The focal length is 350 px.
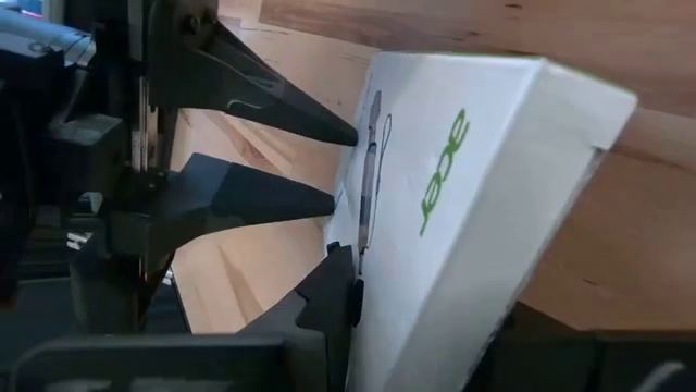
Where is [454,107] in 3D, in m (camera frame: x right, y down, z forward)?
(0.018, -0.016, 0.063)

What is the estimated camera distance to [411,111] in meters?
0.085

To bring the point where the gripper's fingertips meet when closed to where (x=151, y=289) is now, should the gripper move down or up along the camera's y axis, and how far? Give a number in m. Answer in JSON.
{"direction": "down", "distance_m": 0.019}

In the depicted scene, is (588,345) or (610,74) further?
(610,74)

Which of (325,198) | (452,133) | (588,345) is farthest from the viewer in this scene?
(325,198)

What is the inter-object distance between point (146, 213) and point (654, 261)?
14.8 cm

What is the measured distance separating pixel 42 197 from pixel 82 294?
40 mm

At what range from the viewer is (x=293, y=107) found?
0.130 metres

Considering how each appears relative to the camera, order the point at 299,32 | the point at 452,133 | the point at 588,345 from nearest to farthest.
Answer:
the point at 588,345
the point at 452,133
the point at 299,32

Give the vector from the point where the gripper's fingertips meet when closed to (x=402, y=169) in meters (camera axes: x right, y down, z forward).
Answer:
(0.001, -0.025, -0.028)

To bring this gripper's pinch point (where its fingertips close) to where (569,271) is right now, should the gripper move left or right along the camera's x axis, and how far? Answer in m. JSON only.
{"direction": "right", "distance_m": 0.042}

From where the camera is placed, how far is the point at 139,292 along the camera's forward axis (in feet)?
0.454

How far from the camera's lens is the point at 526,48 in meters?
0.096

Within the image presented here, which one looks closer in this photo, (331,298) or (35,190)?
(331,298)

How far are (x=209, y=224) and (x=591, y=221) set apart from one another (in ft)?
0.413

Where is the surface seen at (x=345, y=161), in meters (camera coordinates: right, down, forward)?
(-0.004, -0.015, 0.150)

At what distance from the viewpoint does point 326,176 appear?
166 mm

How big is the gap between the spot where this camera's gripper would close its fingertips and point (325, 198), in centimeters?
5.7

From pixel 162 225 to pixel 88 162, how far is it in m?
0.031

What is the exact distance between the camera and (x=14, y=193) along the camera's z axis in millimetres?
101

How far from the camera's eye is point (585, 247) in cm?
8.4

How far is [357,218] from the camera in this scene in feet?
0.363

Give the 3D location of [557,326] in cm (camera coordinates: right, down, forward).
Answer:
(3.4, 2.2, 5.9)

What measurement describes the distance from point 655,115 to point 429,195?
5.5 cm

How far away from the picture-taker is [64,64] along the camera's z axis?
10.3 cm

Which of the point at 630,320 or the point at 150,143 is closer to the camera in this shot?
the point at 630,320
